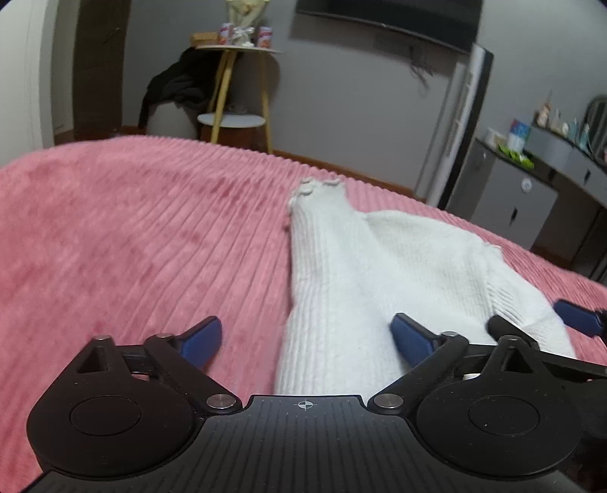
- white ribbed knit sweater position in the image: column 379, row 273
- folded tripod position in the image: No folded tripod in this image.
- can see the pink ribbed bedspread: Yes.
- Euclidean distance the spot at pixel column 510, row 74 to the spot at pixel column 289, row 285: 1625 mm.
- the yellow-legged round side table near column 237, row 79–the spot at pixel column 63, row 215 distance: 1622 mm.
